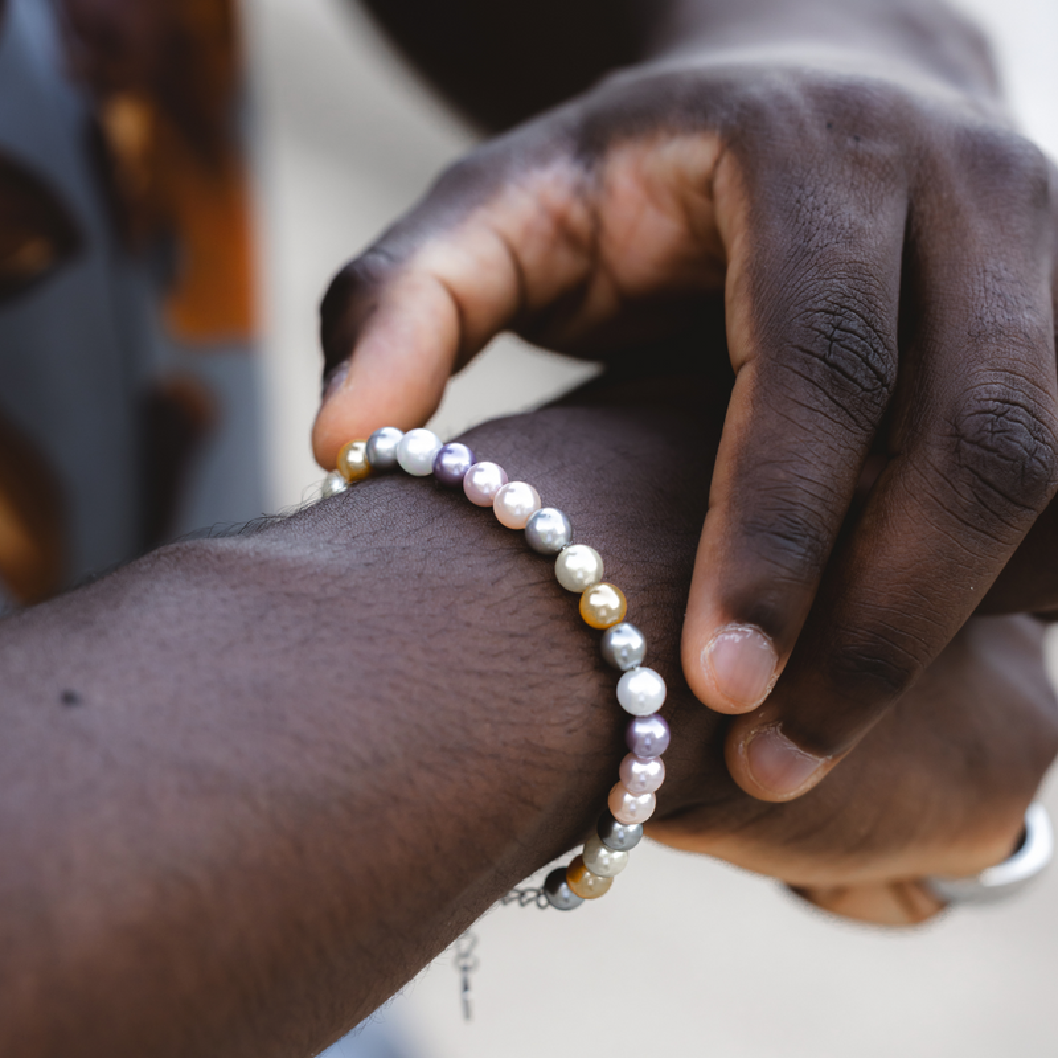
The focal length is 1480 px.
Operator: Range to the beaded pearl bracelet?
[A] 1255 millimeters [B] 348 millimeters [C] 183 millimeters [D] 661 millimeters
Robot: C
